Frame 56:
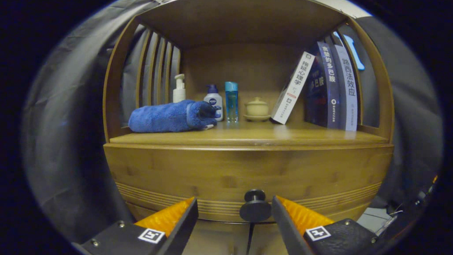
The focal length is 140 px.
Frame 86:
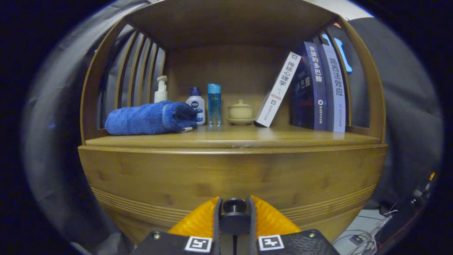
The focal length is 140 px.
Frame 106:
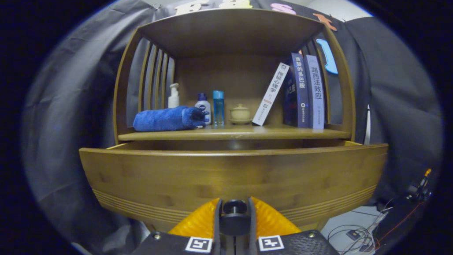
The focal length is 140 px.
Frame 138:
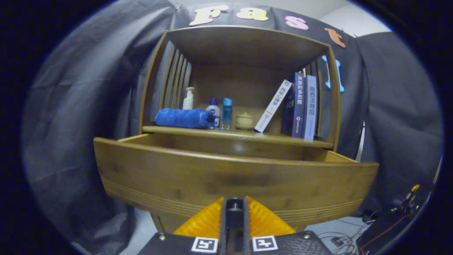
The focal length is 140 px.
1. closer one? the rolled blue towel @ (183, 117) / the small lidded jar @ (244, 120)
The rolled blue towel.
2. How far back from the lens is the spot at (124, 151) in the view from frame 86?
Around 152 millimeters.
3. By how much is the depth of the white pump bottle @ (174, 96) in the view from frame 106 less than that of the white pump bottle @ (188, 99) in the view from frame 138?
86 millimeters.
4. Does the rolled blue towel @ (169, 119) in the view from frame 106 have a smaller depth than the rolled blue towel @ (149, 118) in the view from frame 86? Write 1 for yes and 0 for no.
0
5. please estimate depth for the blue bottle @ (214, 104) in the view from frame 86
Around 432 millimeters.
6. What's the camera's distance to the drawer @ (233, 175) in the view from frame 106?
Around 143 millimeters.
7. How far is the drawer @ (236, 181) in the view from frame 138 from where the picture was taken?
Around 161 millimeters.
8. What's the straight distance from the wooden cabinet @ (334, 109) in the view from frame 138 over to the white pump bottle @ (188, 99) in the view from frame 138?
Around 542 millimeters.
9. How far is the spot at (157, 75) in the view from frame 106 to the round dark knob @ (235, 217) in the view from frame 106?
Around 524 millimeters.
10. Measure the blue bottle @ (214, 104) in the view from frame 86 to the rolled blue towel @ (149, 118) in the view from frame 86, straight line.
Around 244 millimeters.
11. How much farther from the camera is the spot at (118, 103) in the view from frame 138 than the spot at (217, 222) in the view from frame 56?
427 millimeters.
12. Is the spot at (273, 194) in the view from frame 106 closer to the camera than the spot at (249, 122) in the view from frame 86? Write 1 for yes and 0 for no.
1
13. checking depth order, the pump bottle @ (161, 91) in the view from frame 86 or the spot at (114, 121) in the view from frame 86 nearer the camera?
The spot at (114, 121) in the view from frame 86.
